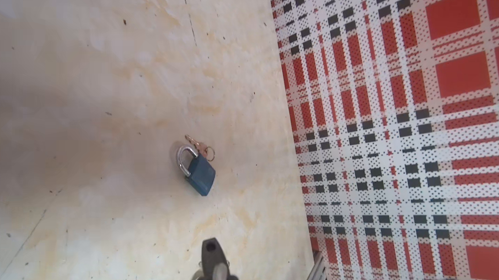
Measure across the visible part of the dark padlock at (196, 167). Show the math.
Actual size ≈ 3.5 cm
Opposite edges: (185, 178), (206, 159)
Apparent size = √((206 - 185)² + (178 - 159)²) = 28 px
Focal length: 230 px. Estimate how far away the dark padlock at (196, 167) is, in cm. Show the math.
Distance from the camera = focal length × actual size / apparent size = 230 × 3.5 / 28 = 28.8 cm
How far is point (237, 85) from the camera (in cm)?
40.9
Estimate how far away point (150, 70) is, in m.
0.26
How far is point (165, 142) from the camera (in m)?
0.26
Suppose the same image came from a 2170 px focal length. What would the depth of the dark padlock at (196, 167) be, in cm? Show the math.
Distance from the camera = focal length × actual size / apparent size = 2170 × 3.5 / 28 = 271.2 cm
